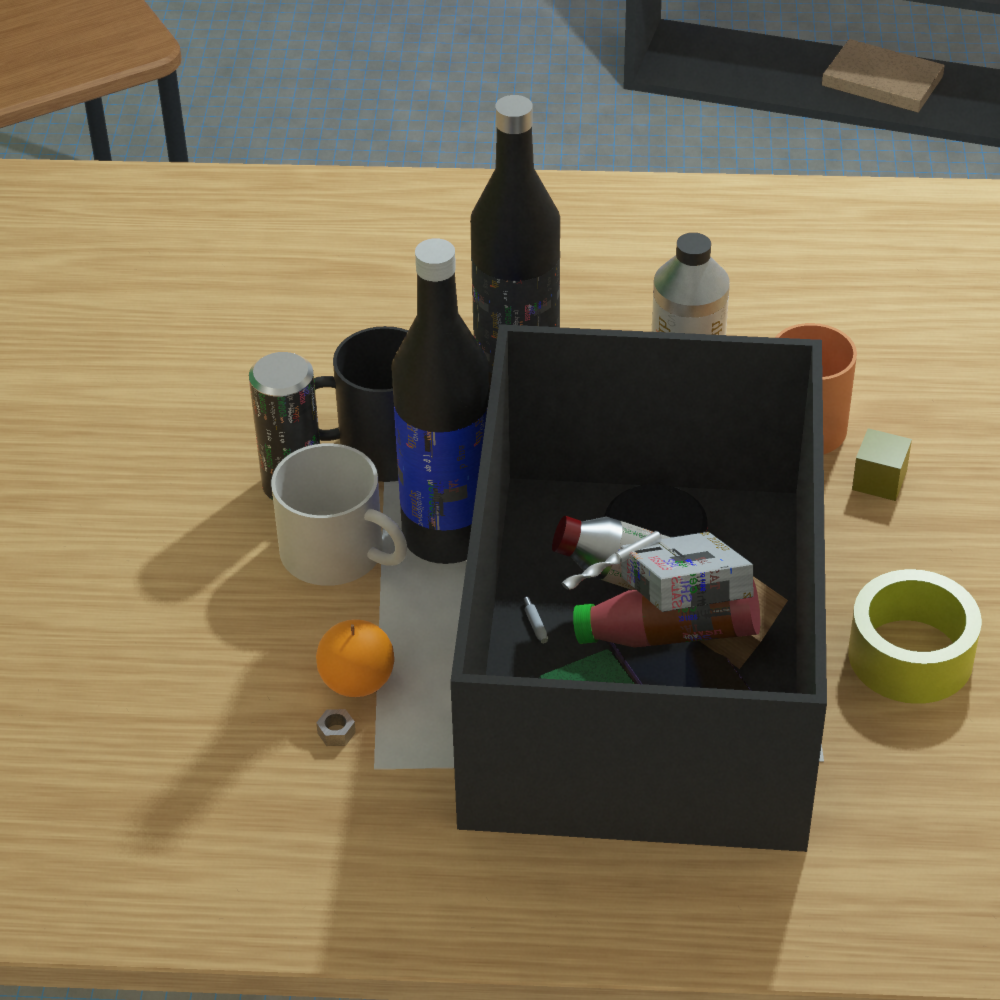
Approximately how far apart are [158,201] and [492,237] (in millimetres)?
487

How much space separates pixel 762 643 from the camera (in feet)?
6.05

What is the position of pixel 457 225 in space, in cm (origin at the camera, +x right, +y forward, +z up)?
(-4.1, 223.3, 26.6)

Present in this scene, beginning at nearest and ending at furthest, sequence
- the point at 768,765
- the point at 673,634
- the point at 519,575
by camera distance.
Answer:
1. the point at 768,765
2. the point at 673,634
3. the point at 519,575

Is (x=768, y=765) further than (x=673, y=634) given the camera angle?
No

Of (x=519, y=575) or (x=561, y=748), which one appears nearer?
(x=561, y=748)

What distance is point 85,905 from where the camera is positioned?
1.68 meters

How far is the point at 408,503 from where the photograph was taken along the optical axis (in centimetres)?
188.3

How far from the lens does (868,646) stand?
1.79m

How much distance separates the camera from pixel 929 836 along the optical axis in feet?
5.62

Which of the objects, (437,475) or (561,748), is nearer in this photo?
(561,748)

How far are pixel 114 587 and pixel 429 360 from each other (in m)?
0.34

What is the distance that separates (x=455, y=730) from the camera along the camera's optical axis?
1640 millimetres

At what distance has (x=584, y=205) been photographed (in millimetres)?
2253

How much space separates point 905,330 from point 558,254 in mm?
365

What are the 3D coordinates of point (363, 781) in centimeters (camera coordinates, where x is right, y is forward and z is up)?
(-10.4, 175.6, -21.4)

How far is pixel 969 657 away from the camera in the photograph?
70.48 inches

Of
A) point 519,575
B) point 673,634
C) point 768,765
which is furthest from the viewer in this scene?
point 519,575

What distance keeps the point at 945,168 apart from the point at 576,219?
1.66 meters

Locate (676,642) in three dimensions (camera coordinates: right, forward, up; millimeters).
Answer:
(135, 1770, -109)

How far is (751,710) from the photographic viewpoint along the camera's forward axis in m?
1.59

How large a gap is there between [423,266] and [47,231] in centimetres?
64.5

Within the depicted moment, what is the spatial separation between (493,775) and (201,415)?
0.53 m
